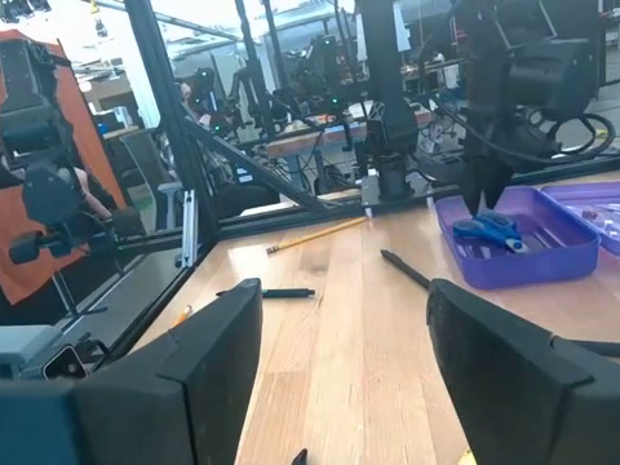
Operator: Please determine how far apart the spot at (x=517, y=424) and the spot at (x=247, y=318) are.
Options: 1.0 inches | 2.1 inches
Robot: 2.1 inches
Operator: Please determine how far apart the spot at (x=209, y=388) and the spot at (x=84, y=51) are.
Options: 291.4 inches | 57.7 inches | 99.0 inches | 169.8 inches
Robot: 169.8 inches
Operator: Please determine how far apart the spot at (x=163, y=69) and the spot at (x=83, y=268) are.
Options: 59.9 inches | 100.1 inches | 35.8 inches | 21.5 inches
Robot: 100.1 inches
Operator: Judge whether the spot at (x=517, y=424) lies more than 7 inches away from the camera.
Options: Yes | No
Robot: No
